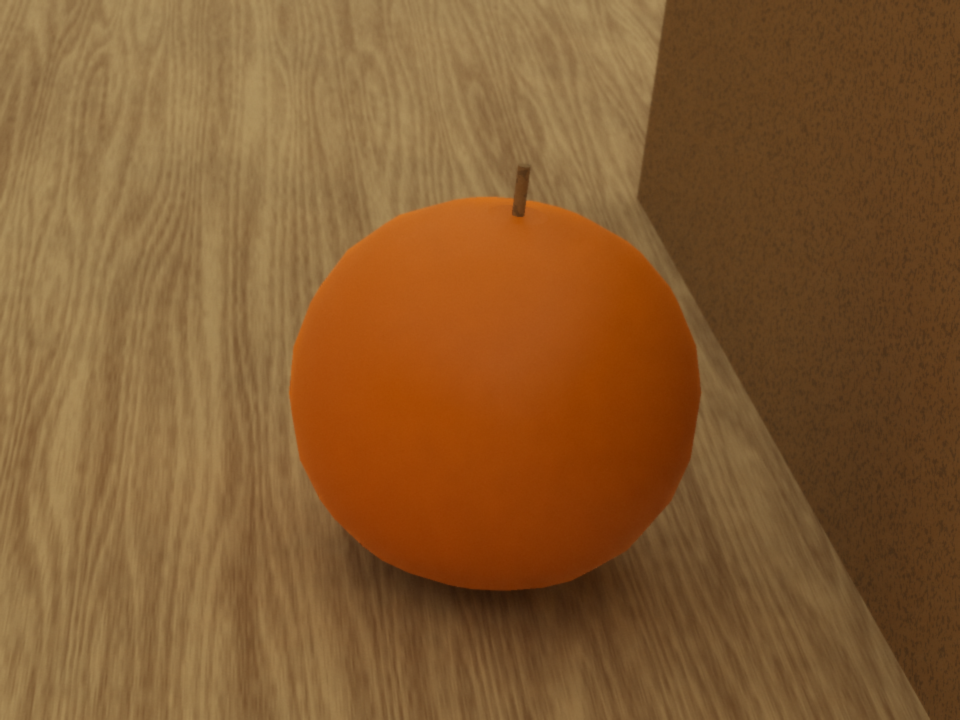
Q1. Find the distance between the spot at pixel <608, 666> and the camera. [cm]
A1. ~49.9cm

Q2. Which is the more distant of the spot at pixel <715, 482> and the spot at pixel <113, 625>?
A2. The spot at pixel <715, 482>

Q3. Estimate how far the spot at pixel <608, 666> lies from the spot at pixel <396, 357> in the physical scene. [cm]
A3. ~7.3cm

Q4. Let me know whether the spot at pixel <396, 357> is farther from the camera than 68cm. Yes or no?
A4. No

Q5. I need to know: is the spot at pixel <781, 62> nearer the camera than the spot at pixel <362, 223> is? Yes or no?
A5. Yes

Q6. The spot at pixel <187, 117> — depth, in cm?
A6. ~79.8cm

